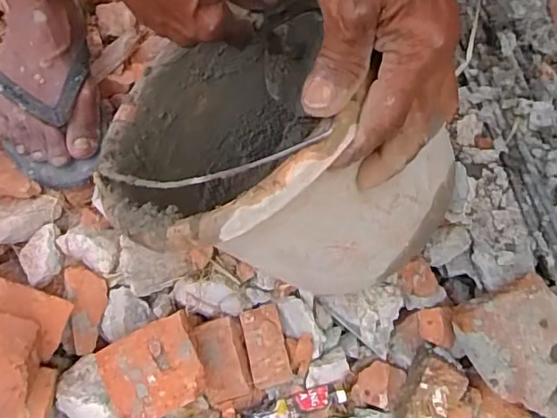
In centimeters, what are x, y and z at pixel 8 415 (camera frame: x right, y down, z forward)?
(-24.3, 18.6, 47.4)

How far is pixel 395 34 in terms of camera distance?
9.61 inches

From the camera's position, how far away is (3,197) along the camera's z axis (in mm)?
539

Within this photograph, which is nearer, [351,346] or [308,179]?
[308,179]

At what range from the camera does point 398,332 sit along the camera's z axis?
543 mm

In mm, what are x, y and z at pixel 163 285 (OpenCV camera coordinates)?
(-118, 78, 540)

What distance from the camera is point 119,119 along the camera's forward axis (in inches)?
18.03

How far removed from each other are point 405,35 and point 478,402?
41.5 cm

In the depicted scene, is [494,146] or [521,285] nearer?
[521,285]

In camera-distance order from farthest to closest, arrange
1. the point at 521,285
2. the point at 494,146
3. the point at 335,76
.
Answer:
the point at 494,146 > the point at 521,285 > the point at 335,76

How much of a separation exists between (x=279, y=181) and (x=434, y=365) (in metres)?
0.324

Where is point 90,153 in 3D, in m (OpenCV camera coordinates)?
(-0.188, -0.056, 0.528)

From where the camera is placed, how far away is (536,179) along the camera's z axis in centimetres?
52.9

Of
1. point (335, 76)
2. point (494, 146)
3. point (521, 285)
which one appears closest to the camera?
point (335, 76)

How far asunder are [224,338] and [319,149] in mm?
310

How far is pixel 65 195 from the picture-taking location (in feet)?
1.837

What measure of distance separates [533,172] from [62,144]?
18.55 inches

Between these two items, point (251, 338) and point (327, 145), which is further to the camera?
point (251, 338)

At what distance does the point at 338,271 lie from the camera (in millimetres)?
389

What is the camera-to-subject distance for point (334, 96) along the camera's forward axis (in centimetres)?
26.0

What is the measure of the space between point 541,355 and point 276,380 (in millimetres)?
250

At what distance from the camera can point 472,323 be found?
0.482 metres

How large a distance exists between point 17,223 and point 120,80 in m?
0.189
